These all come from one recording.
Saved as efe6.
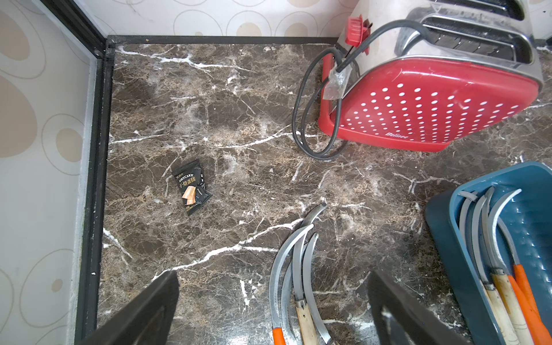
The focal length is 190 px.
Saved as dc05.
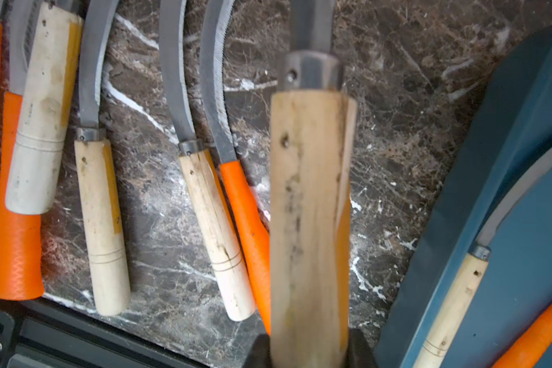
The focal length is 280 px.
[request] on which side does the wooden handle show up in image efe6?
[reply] right
